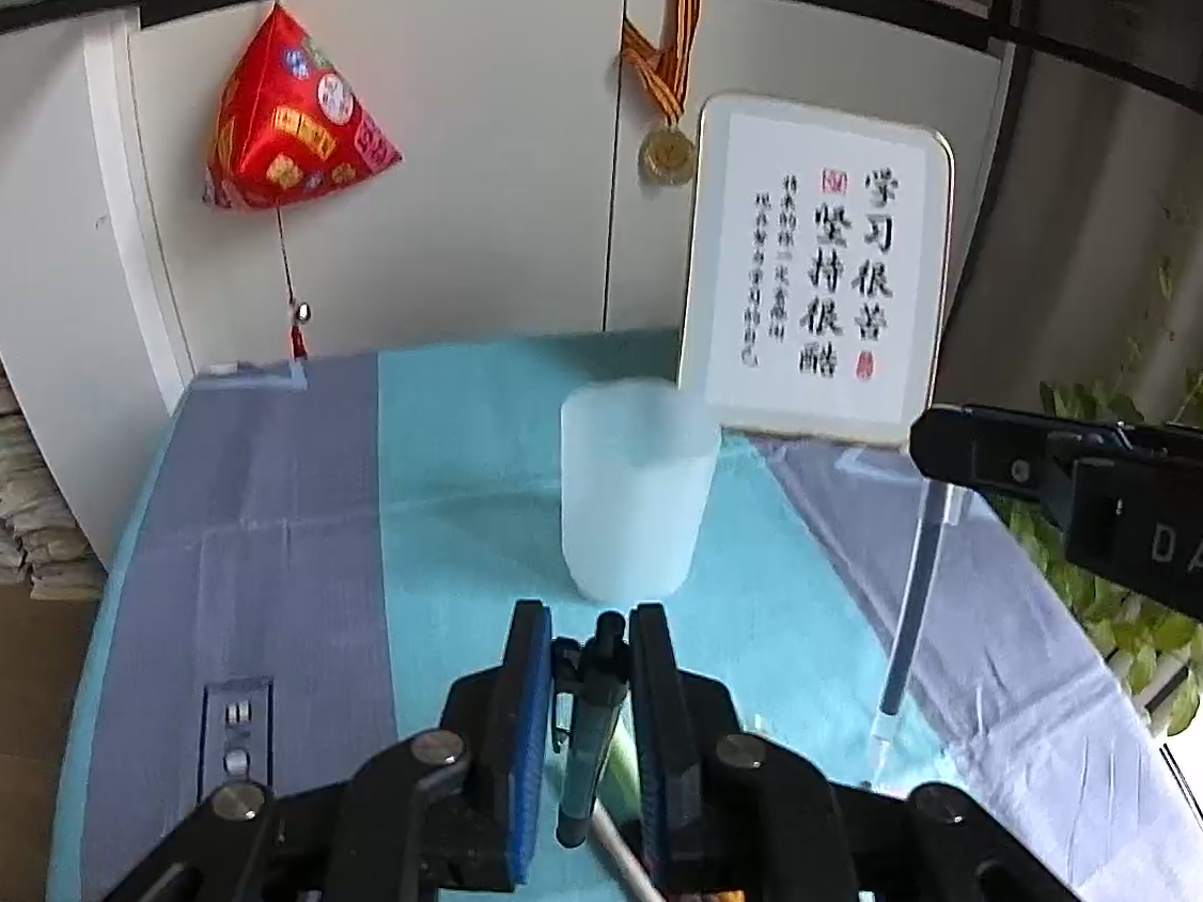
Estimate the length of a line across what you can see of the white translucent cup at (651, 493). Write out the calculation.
True size ≈ 6.8 cm
Opposite edges: (561, 493), (707, 493)
Size in the image = 707 - 561 = 146 px
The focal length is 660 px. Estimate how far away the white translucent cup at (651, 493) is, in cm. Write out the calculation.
Depth = focal length * true size / size in the image = 660 * 6.8 / 146 = 30.7 cm
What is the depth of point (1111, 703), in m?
0.28
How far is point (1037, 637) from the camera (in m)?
0.32
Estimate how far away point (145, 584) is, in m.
0.31
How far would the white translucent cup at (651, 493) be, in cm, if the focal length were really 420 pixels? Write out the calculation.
Depth = focal length * true size / size in the image = 420 * 6.8 / 146 = 19.6 cm
